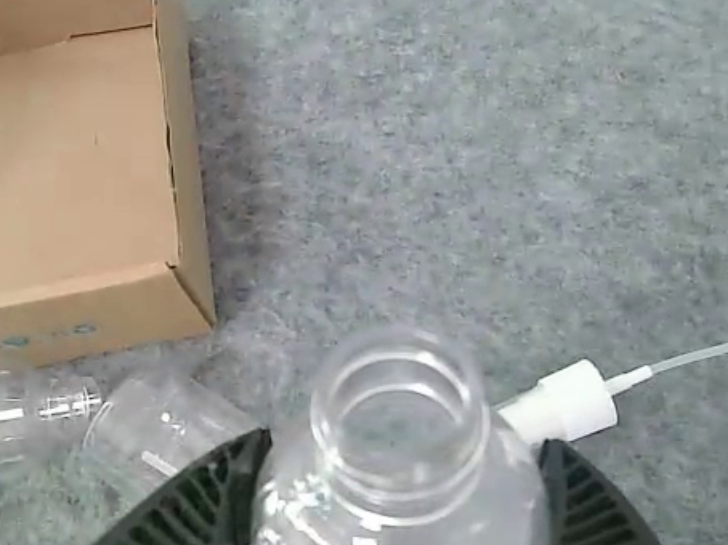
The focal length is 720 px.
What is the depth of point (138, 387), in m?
0.269
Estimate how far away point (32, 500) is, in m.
0.261
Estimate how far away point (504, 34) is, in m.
0.338
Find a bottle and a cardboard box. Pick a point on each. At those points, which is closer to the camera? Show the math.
Bottle: at (403, 502), depth ≈ 10.5 cm
Cardboard box: at (50, 56), depth ≈ 33.5 cm
Depths: 10.5 < 33.5
Closer: bottle
